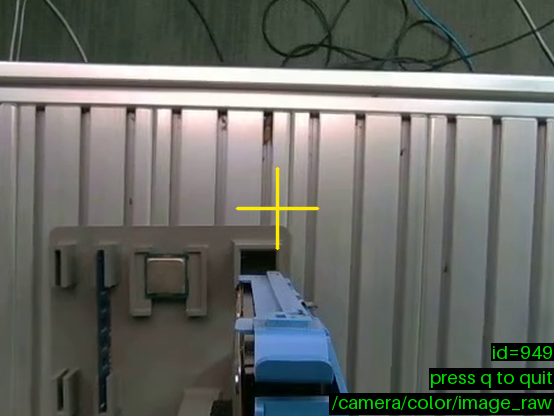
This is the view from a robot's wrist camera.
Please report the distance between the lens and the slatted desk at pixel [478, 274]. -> 45.1 cm
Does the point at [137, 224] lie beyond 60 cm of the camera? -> Nope
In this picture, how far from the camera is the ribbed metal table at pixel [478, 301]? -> 45.1 cm
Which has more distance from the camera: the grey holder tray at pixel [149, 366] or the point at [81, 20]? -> The point at [81, 20]
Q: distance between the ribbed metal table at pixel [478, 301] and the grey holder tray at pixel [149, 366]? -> 29.5 cm
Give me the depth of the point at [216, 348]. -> 42.8 cm
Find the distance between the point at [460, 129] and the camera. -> 45.2 cm
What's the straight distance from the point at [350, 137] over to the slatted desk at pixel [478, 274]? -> 16.6 cm
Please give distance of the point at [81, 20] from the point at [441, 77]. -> 109.2 cm
